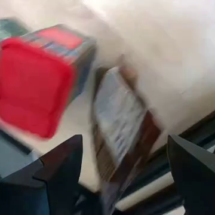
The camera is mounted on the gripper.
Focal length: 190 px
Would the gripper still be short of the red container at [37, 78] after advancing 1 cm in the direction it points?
Yes

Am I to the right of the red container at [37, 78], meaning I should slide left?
Yes

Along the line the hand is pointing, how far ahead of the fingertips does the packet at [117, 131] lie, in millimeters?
Only counting the approach direction, the packet at [117, 131] is forward of the fingertip plane by 10 mm.

